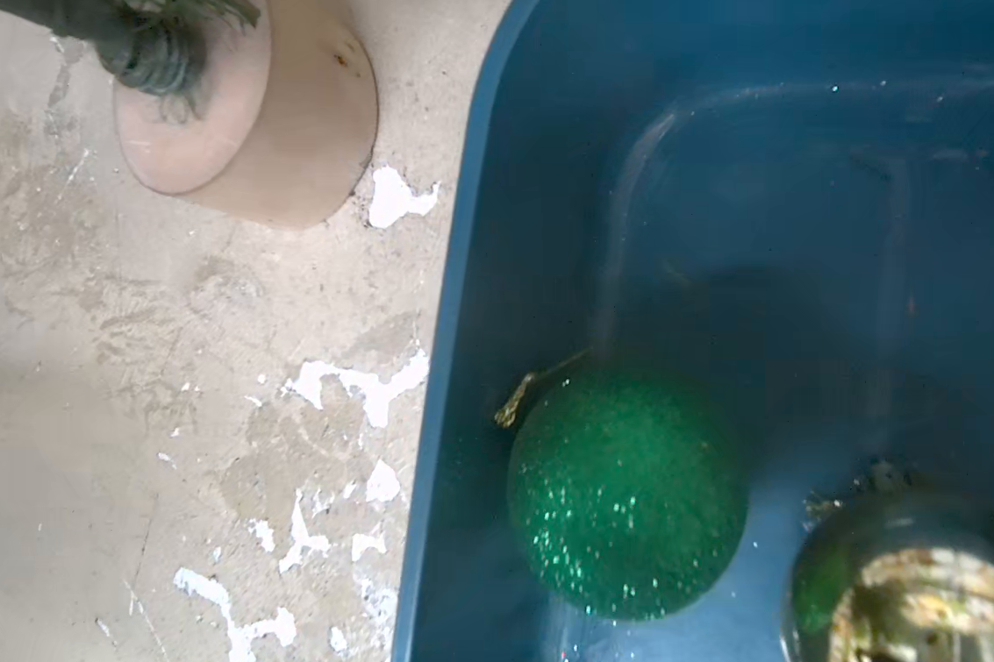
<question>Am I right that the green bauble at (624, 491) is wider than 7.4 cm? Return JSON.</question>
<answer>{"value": false}</answer>
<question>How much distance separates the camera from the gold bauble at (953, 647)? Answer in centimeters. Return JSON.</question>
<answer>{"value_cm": 10.6}</answer>
